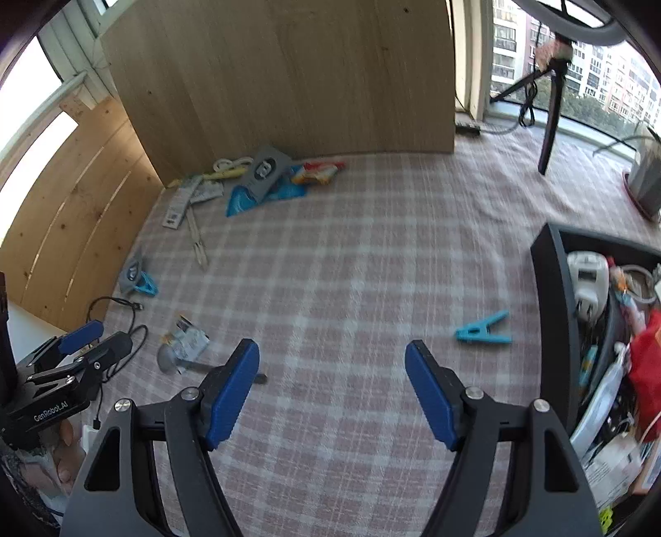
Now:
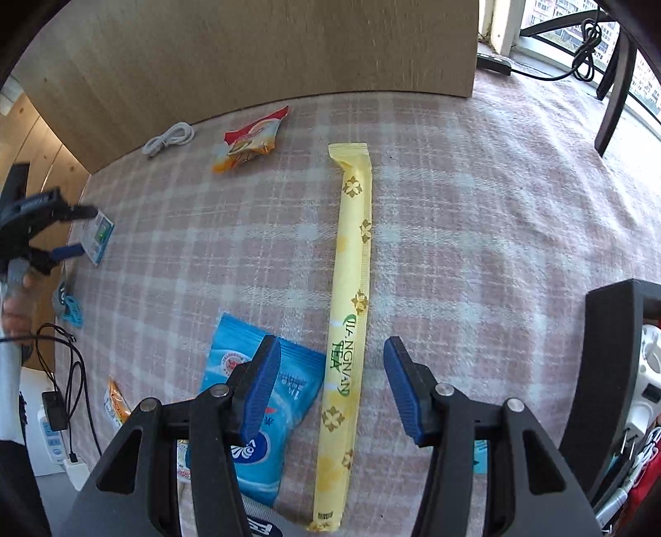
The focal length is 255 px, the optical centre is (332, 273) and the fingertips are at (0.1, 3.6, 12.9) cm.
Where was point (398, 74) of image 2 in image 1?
[413, 139]
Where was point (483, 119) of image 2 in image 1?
[460, 164]
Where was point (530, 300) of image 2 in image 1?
[491, 249]
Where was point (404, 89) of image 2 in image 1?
[415, 149]
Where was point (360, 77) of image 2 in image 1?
[391, 141]
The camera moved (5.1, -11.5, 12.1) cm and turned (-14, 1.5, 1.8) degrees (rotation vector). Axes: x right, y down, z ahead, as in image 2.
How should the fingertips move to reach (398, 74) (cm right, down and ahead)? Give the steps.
In image 1: (413, 139)
Lens distortion: too large to triangulate
Depth by eye ≈ 16.6 cm
Right of the camera ≈ 5.8 cm
Down from the camera ≈ -17.4 cm
From the fingertips = (right, down, depth) − fingertips = (5.8, -17.4, 16.6) − (0.1, 3.6, 12.9) = (5.7, -21.0, 3.7) cm
Between the fingers? no
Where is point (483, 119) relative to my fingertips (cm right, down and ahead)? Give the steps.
In image 1: (460, 164)
Lens distortion: too large to triangulate
Depth by eye ≈ 16.6 cm
Right of the camera ≈ 13.5 cm
Down from the camera ≈ -13.7 cm
From the fingertips = (right, down, depth) − fingertips = (13.5, -13.7, 16.6) − (0.1, 3.6, 12.9) = (13.4, -17.3, 3.7) cm
Between the fingers? no
